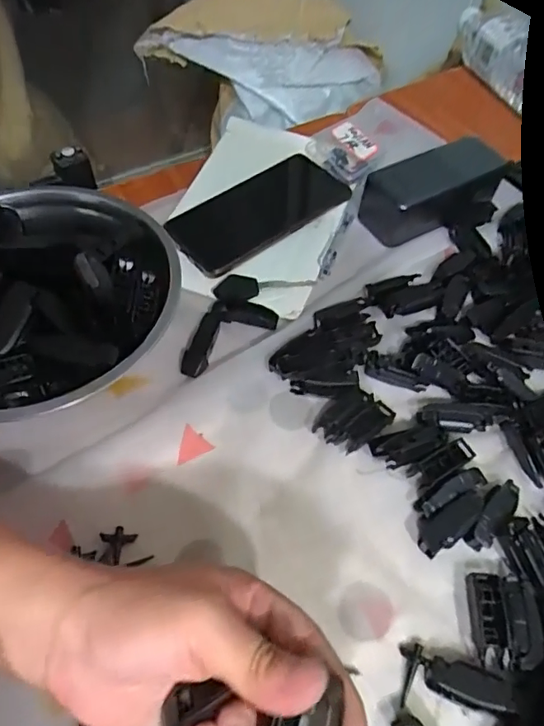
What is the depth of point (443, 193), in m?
0.439
